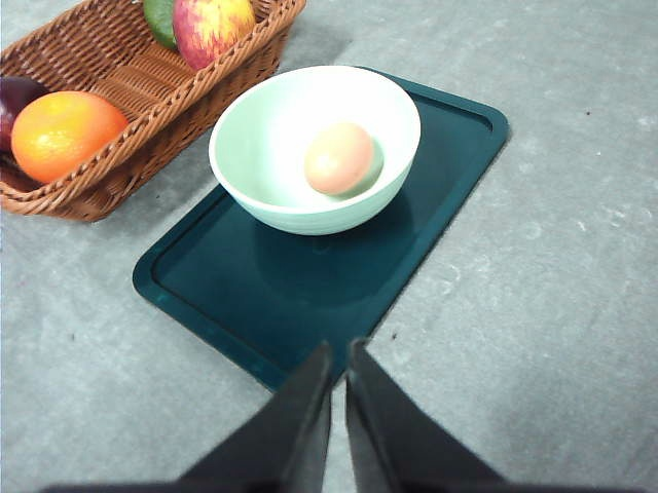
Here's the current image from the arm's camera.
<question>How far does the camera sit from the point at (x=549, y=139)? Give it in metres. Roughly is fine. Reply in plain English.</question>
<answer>The point at (x=549, y=139) has a depth from the camera of 0.35m.</answer>
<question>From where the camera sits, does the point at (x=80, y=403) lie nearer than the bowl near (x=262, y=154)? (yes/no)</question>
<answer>Yes.</answer>
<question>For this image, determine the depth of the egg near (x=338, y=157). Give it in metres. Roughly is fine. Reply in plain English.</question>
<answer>The egg near (x=338, y=157) appears at a camera distance of 0.31m.</answer>
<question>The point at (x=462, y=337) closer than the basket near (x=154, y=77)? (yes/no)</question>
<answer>Yes.</answer>
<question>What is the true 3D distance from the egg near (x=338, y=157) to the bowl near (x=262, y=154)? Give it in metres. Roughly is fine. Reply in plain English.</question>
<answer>From the egg near (x=338, y=157) to the bowl near (x=262, y=154) it is 0.06m.</answer>
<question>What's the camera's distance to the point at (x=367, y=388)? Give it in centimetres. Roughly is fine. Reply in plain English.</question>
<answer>The distance from the camera to the point at (x=367, y=388) is 10cm.</answer>
